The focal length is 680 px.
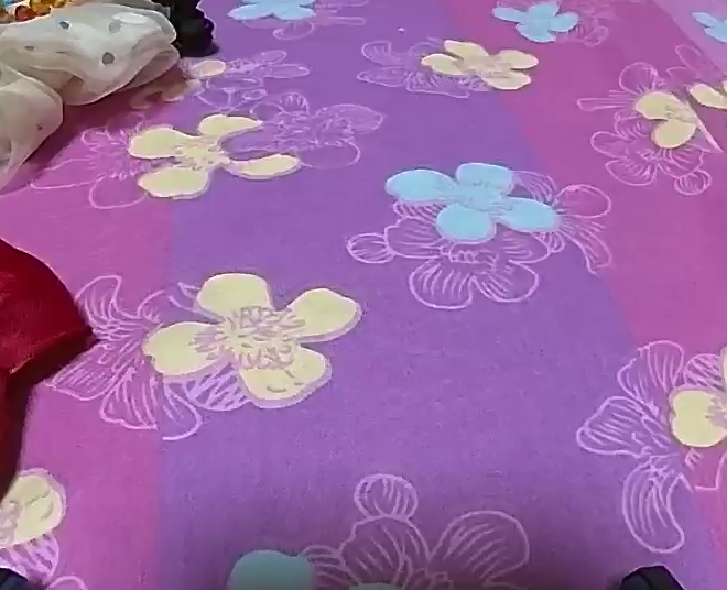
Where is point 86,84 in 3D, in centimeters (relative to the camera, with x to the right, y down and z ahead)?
(-8.1, -6.5, 18.5)

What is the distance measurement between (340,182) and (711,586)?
0.14 metres

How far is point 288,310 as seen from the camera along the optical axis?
0.498ft

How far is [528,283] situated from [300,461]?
7.2 centimetres

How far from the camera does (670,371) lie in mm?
145

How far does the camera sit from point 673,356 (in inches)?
5.83

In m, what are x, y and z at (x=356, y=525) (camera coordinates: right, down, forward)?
(-0.001, 0.041, 0.117)

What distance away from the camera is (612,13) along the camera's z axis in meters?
0.29

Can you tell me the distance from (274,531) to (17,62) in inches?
5.96

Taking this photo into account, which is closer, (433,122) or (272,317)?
(272,317)

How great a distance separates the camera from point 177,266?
160 mm

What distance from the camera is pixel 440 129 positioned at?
20.5 centimetres

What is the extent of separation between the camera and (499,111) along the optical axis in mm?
215

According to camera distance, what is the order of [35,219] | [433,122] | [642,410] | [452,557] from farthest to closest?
[433,122], [35,219], [642,410], [452,557]

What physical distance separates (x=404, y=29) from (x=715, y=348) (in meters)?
0.17

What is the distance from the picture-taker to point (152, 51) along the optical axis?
194mm

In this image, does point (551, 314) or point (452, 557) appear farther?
point (551, 314)

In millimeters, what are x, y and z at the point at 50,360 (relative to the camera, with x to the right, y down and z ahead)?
(-70, 13, 140)

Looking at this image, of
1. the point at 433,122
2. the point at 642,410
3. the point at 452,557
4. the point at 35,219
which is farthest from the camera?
the point at 433,122

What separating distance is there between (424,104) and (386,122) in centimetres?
1.8

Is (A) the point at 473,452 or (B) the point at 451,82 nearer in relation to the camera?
(A) the point at 473,452

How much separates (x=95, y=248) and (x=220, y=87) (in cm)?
8.3

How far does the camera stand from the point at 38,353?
0.13 metres
